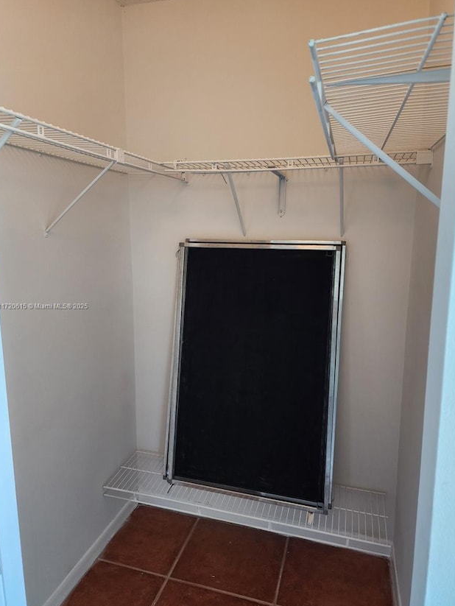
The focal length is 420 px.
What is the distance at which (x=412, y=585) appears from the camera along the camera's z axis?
83cm

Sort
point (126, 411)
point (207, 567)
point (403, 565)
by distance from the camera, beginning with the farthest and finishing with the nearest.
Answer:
point (126, 411) > point (207, 567) > point (403, 565)

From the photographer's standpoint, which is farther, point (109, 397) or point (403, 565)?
point (109, 397)

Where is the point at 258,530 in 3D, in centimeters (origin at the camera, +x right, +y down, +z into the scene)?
(16, 116, 211)

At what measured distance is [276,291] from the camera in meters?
1.99

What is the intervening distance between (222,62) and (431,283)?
1.40 metres

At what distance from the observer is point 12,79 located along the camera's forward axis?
141cm

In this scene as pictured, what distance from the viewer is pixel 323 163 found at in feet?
6.21

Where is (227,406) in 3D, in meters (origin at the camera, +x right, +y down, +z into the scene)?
(0.00, 0.51, 2.05)

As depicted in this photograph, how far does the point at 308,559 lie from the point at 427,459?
4.92 feet

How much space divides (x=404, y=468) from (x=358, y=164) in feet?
4.12

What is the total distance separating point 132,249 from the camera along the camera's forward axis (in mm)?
2235

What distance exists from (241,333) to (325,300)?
43 centimetres

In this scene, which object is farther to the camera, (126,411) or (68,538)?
(126,411)

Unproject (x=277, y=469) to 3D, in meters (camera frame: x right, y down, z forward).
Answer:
(0.24, 0.79, 1.95)

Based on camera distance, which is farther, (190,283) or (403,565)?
(190,283)

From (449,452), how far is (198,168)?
1680mm

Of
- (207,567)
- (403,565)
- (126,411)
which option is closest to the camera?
(403,565)

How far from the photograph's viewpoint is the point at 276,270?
199 centimetres

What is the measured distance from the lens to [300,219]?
199 cm

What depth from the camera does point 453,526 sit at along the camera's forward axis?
0.70m

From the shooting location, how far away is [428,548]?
0.71 meters

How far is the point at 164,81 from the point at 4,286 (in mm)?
1283
